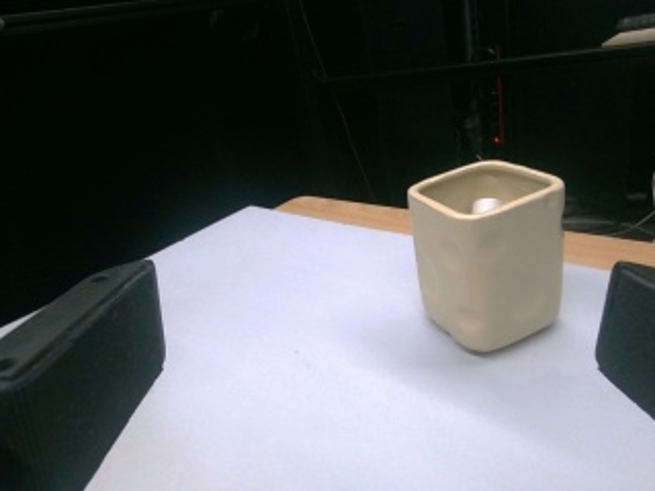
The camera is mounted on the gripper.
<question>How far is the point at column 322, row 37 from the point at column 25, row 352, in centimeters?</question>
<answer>roughly 155.8 centimeters</answer>
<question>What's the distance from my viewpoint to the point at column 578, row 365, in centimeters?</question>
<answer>roughly 28.0 centimeters</answer>
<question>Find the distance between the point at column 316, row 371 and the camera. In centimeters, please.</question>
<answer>roughly 32.3 centimeters</answer>
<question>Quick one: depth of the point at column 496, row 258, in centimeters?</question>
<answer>roughly 26.4 centimeters</answer>
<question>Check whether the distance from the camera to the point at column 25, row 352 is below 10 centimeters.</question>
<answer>yep</answer>
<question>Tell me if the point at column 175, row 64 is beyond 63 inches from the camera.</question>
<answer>nope</answer>
